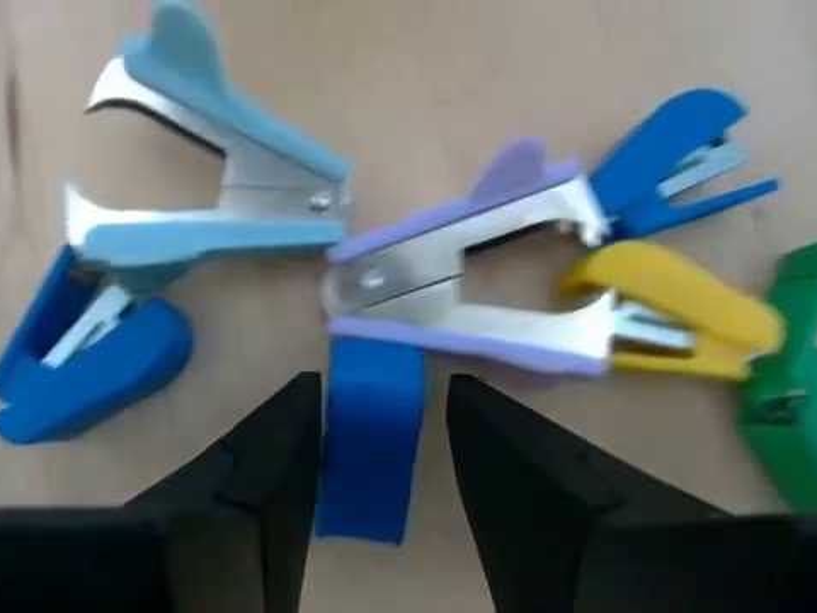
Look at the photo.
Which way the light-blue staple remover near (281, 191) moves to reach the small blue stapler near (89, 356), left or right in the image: left.
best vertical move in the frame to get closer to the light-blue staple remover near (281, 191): up
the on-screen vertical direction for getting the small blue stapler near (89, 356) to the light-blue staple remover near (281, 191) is up
